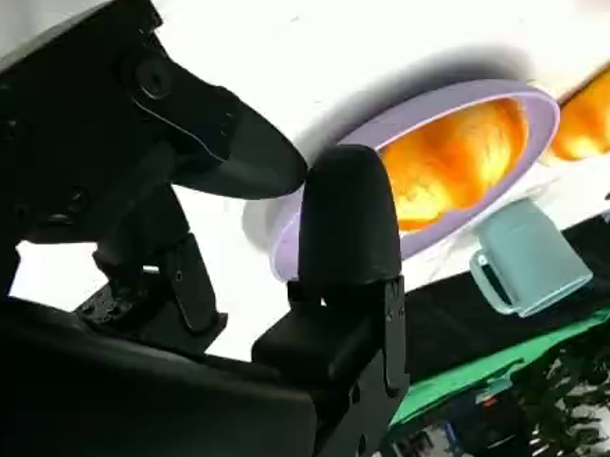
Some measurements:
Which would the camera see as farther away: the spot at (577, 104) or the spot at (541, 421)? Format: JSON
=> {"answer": "spot at (541, 421)"}
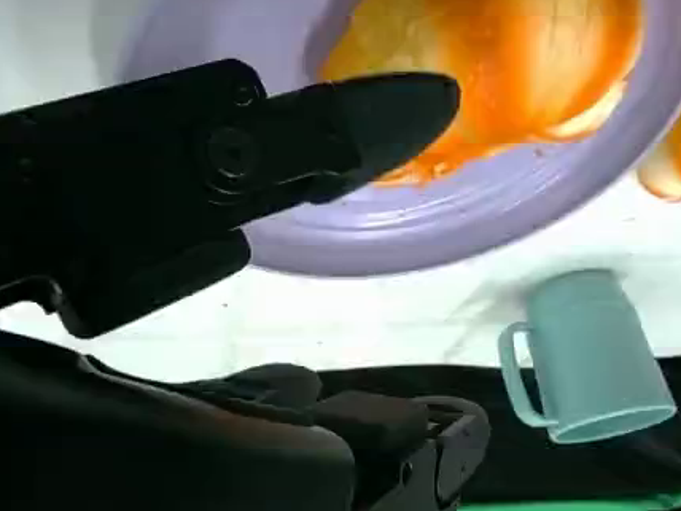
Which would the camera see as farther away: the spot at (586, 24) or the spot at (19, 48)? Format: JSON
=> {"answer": "spot at (19, 48)"}
